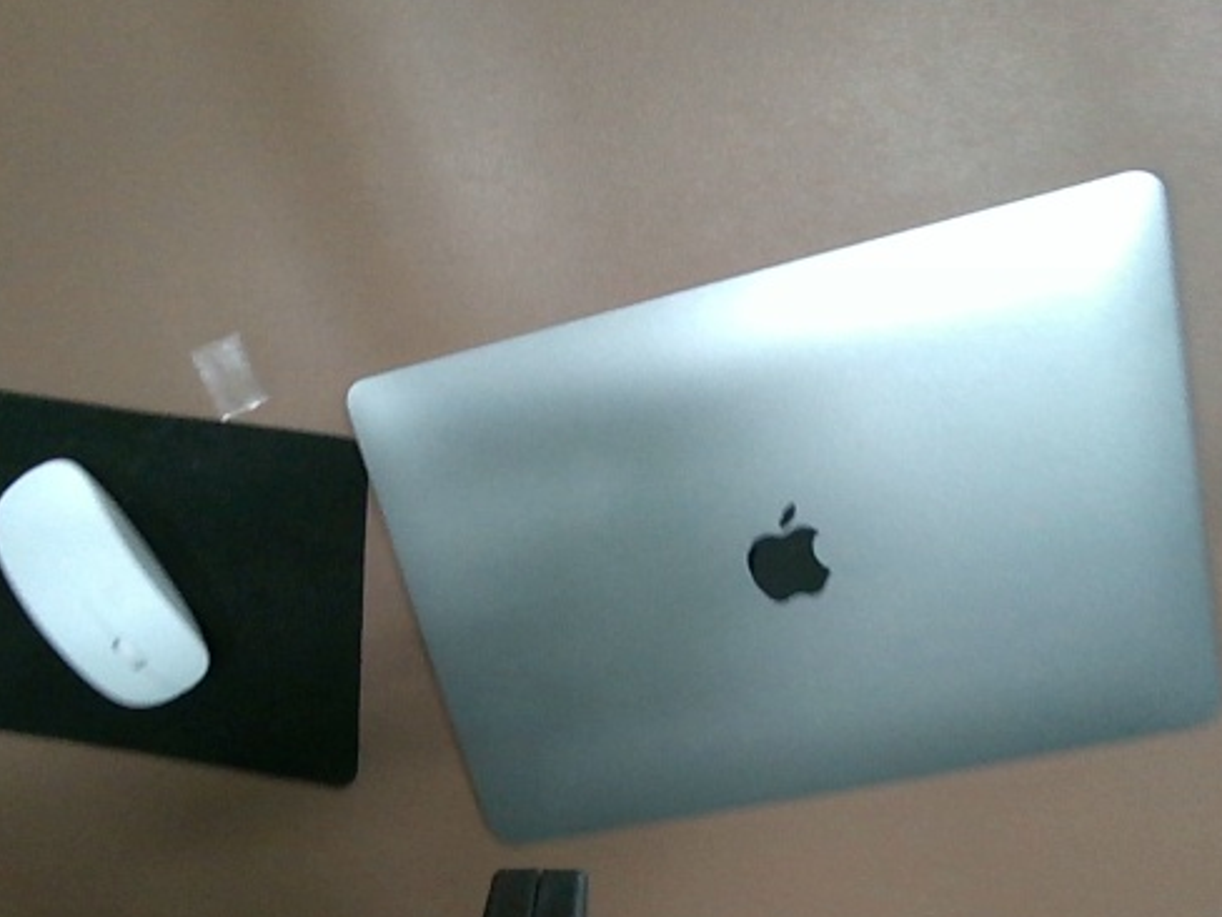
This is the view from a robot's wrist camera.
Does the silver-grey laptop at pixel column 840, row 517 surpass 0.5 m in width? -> Nope.
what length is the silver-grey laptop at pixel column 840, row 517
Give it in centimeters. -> 30.4 cm.
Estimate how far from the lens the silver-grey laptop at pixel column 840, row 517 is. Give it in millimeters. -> 373 mm.
